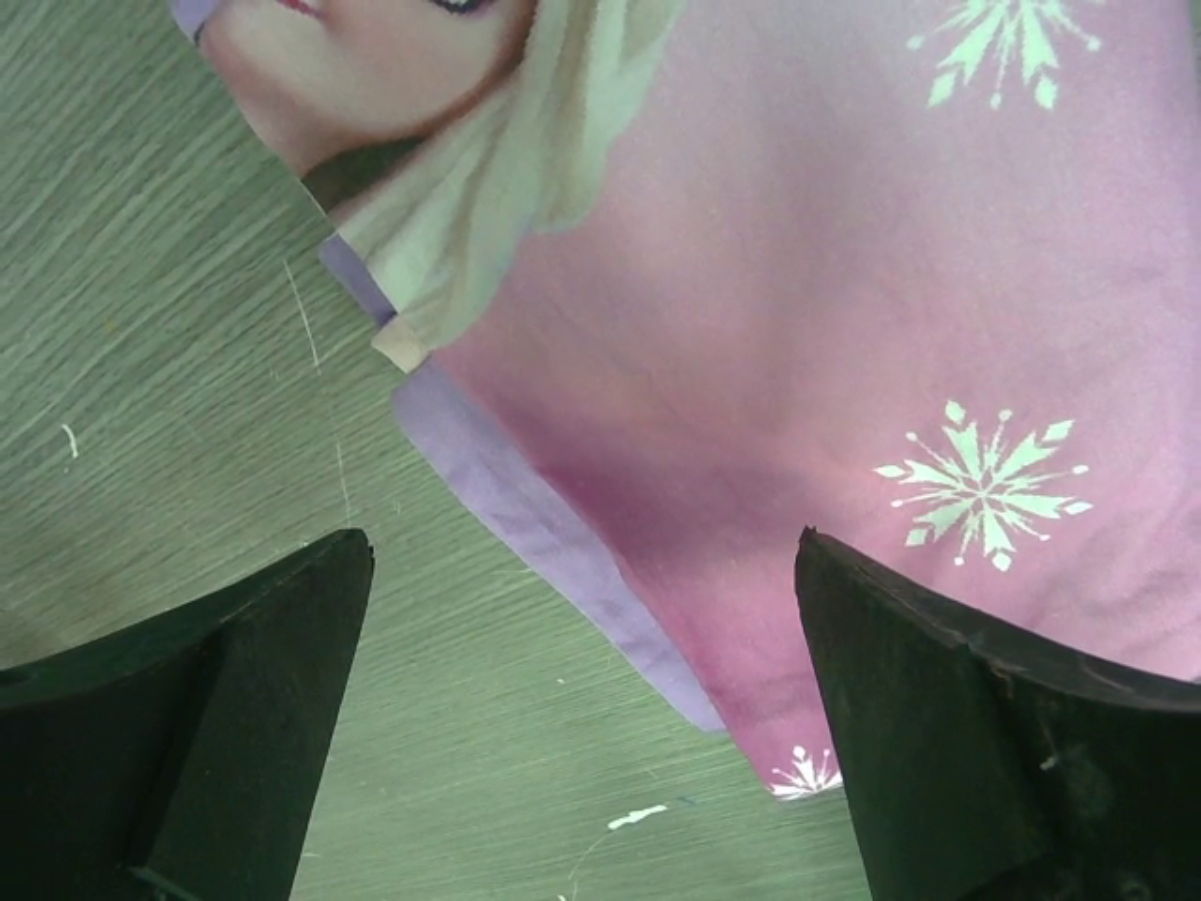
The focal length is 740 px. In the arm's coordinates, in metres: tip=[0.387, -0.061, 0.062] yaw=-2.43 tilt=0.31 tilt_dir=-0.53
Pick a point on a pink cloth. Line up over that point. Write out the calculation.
Pink cloth: pixel (873, 299)
Going straight down, the gripper lands at: (587, 507)
Gap right in the image: about 0.052 m
Gap up in the image: about 0.048 m
Image right, in the arm's axes = (cos(yaw), sin(yaw)) = (cos(-2.43), sin(-2.43)) = (-0.757, -0.653)
Image up, in the arm's axes = (-sin(yaw), cos(yaw)) = (0.653, -0.757)
Move = gap right * image right + gap up * image up = 0.052 * (-0.757, -0.653) + 0.048 * (0.653, -0.757) = (-0.008, -0.070) m
Target = tip + move = (0.387, -0.061) + (-0.008, -0.070) = (0.379, -0.131) m
Length of the move = sqrt((-0.008)^2 + (-0.070)^2) = 0.070 m
Lined up before the move (within 0.02 m)? 0.070 >= 0.02, so no
